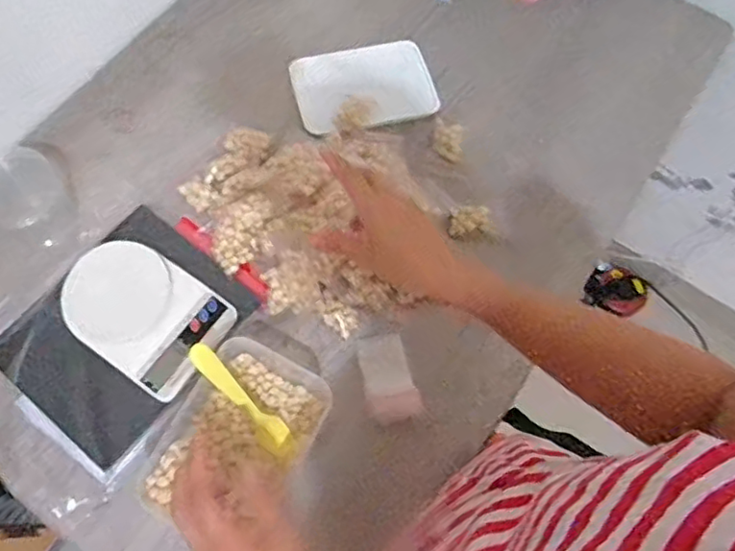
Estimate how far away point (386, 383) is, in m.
0.688
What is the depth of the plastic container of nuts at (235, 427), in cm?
64.0
